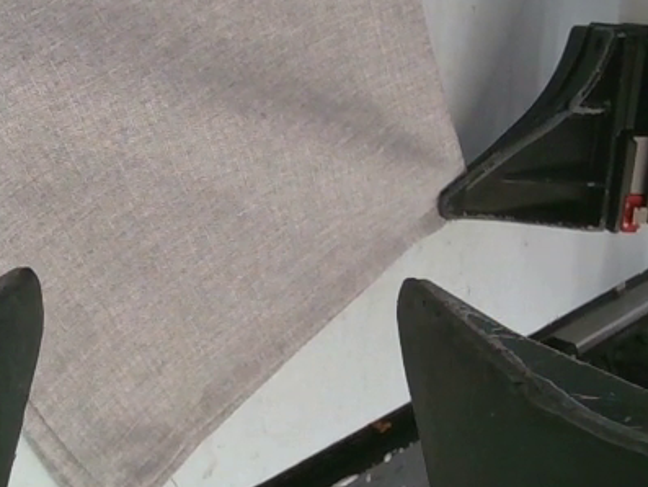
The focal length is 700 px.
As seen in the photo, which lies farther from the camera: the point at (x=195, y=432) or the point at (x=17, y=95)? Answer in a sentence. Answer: Comparing the point at (x=17, y=95) and the point at (x=195, y=432), the more distant object is the point at (x=195, y=432).
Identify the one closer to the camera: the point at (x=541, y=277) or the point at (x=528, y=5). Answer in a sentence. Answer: Of the point at (x=541, y=277) and the point at (x=528, y=5), the lower depth value goes to the point at (x=528, y=5).
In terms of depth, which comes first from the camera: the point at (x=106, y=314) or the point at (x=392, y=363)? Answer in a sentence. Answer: When the point at (x=106, y=314) and the point at (x=392, y=363) are compared by distance to the camera, the closer is the point at (x=106, y=314).
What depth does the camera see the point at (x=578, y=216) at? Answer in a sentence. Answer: The z-distance from the camera to the point at (x=578, y=216) is 38.2 cm.
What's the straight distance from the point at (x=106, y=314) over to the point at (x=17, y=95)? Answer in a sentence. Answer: The Euclidean distance from the point at (x=106, y=314) to the point at (x=17, y=95) measures 9.7 cm.
